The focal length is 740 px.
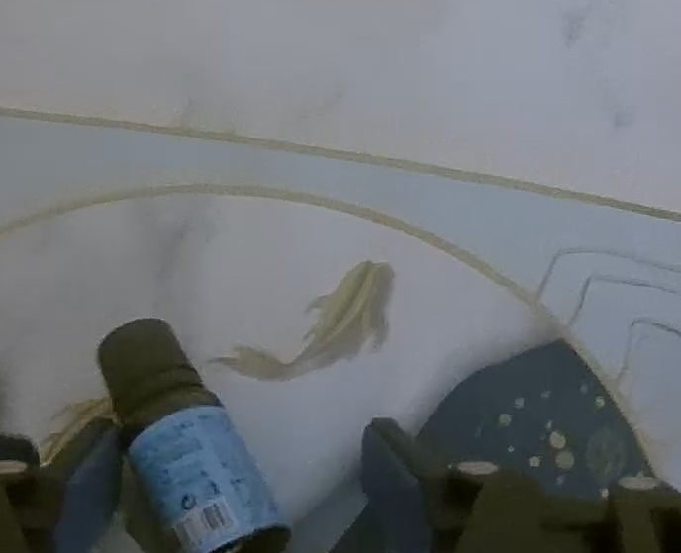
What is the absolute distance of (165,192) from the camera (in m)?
0.220

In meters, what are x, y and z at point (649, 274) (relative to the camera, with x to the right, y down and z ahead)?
(0.093, 0.000, 0.209)

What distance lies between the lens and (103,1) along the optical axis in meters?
0.285

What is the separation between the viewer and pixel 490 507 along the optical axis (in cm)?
8.9

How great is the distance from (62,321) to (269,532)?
0.306 ft

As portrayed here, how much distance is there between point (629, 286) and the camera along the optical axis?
0.206 m

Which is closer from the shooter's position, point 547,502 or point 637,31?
point 547,502

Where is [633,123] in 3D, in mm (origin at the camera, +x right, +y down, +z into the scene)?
(108, -55, 250)

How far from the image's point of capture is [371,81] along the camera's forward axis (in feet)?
0.837

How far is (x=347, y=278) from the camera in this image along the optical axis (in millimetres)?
204

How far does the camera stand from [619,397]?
7.27 inches

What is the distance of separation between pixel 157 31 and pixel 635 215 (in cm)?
18.8

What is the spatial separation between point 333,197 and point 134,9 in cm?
13.2

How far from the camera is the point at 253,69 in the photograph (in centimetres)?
25.7

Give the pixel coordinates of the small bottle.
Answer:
(198, 462)

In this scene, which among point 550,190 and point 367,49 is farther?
point 367,49

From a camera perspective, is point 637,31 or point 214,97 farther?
point 637,31

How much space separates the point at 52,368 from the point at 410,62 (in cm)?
16.5
